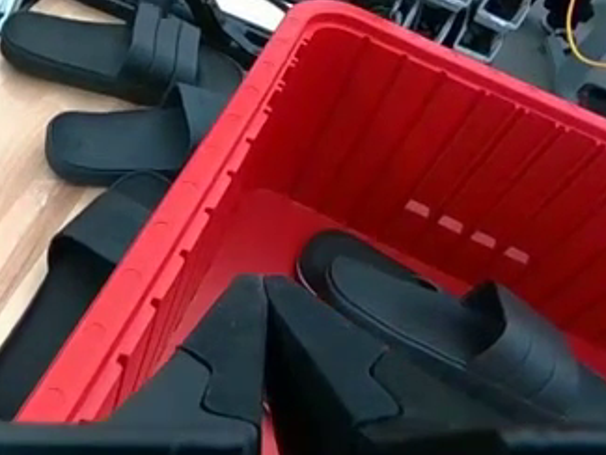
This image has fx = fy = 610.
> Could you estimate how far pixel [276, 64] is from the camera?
Around 15.7 inches.
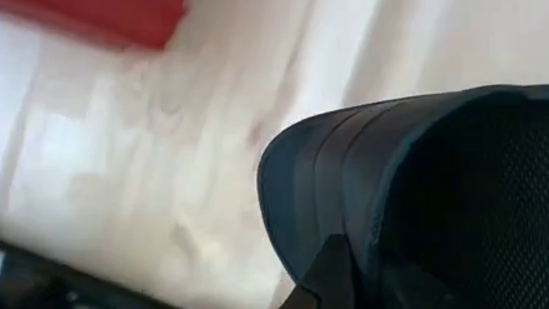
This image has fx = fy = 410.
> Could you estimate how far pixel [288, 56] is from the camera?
Around 11.8 inches.
